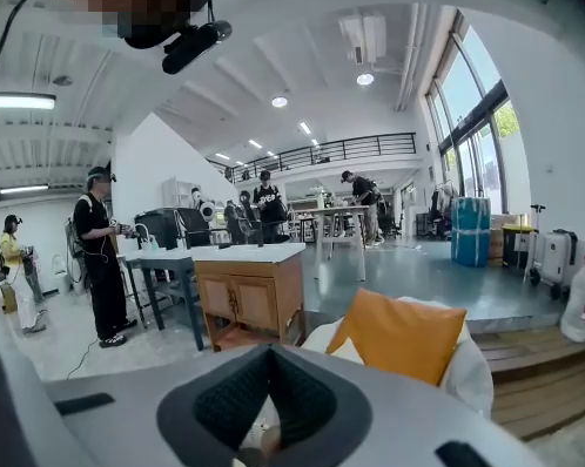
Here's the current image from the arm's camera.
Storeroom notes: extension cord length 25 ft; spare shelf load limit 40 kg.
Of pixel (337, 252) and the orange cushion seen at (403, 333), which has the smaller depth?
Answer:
the orange cushion seen at (403, 333)
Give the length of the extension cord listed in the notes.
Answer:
25 ft
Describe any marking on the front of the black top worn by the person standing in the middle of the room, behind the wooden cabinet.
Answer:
There is white lettering or a white graphic across the front of the black top.
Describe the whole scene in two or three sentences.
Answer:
This is a wide, distorted view of a bright, high-ceilinged workspace with white walls, tall windows and a railed upper level. Several people stand around the room, some of them near tables. A wooden cabinet, a chair with a cushion on it, a blue barrel and a pale suitcase are also in view.
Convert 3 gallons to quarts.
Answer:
12 quarts
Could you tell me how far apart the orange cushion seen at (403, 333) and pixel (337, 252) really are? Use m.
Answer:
2.91 m
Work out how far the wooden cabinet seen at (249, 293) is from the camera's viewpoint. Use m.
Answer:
0.86 m
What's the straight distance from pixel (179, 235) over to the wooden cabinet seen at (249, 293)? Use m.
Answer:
2.29 m
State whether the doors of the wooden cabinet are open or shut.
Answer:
Shut
